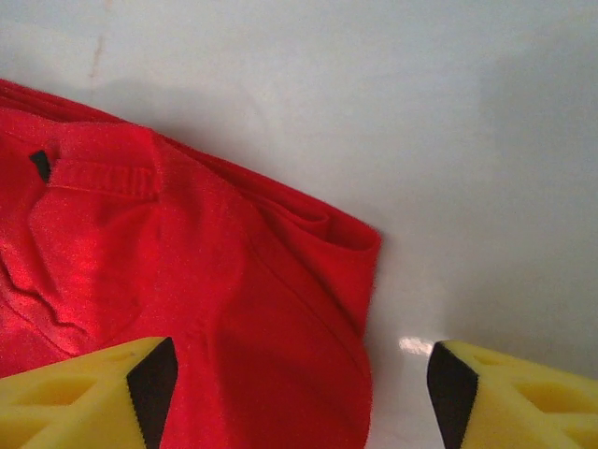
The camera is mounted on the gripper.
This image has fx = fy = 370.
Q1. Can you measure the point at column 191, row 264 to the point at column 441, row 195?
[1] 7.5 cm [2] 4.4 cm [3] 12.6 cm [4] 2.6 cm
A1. [1]

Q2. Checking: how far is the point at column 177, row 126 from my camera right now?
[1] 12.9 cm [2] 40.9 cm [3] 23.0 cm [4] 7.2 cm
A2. [1]

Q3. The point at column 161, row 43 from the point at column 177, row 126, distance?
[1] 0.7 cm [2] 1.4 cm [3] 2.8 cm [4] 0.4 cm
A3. [3]

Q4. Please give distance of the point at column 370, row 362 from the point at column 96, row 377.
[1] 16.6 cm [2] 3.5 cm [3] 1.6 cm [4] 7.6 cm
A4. [4]

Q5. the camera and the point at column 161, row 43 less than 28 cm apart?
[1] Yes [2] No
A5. [1]

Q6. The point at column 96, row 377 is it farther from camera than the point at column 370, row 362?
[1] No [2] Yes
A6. [1]

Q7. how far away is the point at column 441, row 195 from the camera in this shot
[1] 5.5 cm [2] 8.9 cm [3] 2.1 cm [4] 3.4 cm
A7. [2]

